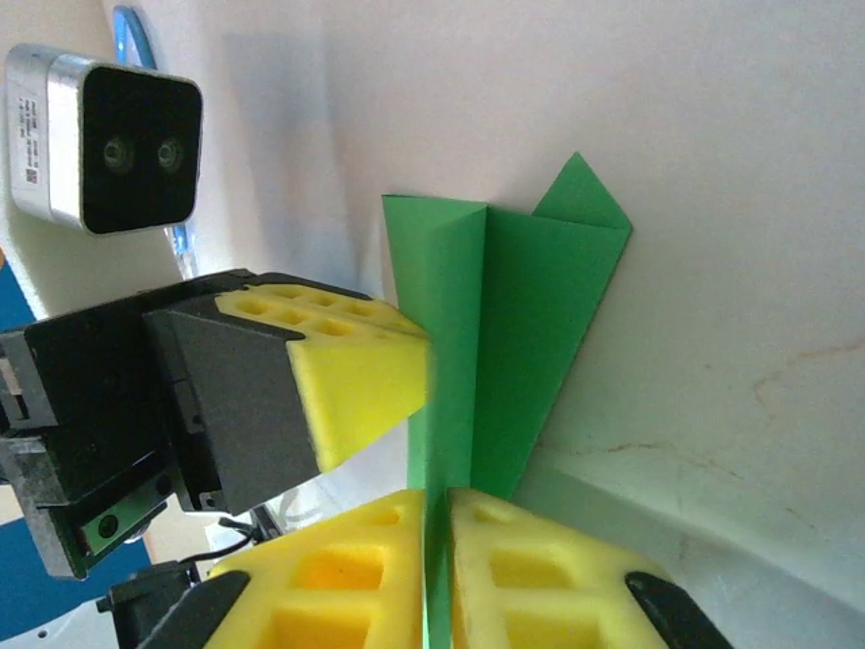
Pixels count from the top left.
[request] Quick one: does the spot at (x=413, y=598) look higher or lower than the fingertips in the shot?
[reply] lower
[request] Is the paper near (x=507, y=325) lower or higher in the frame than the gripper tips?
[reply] higher
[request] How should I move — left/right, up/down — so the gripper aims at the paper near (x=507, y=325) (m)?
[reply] 0.015 right, then 0.021 up
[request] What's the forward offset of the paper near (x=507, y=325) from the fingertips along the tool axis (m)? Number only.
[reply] 0.034
